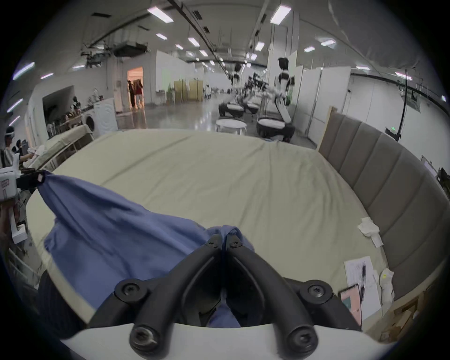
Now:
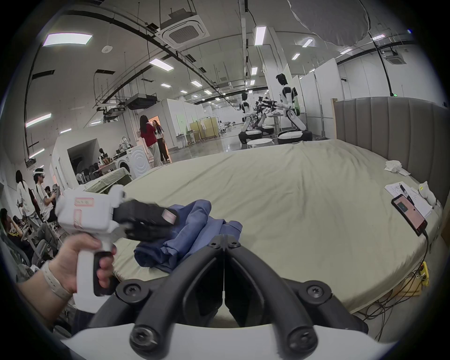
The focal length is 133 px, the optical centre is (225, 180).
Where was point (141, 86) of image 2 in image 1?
[134, 33]
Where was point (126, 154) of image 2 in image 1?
[93, 108]
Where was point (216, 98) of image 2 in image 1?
[211, 62]
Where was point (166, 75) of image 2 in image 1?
[164, 26]
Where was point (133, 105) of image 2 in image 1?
[119, 52]
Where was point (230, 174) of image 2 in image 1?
[162, 173]
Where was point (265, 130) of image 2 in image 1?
[248, 108]
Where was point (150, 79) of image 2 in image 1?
[146, 27]
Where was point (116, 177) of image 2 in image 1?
[77, 136]
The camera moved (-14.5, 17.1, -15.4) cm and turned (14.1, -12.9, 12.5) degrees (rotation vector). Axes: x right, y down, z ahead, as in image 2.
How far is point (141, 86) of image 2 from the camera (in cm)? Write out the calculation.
Match in image 1: (134, 33)
Lens distortion: too large to triangulate
Depth by eye: about 570.7 cm
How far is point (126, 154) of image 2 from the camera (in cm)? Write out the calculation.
Match in image 1: (93, 108)
Lens distortion: too large to triangulate
Depth by eye: about 228.0 cm
